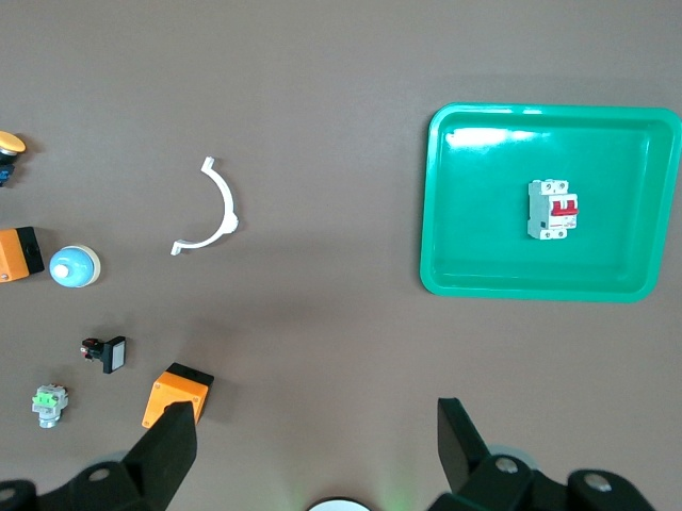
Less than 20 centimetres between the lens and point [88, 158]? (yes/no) no
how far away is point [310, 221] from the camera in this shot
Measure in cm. ~60.4 centimetres
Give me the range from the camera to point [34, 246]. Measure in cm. ~61.8 centimetres
